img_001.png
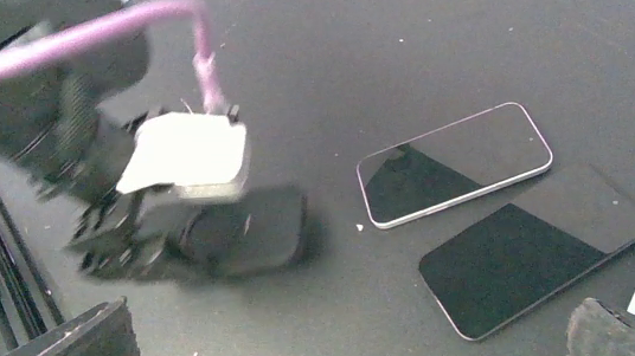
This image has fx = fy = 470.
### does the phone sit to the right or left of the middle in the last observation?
Right

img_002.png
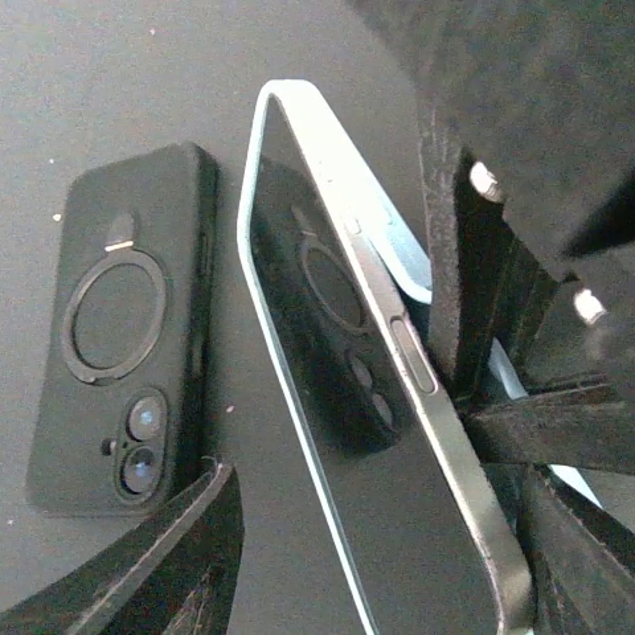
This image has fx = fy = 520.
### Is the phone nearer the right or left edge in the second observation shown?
Left

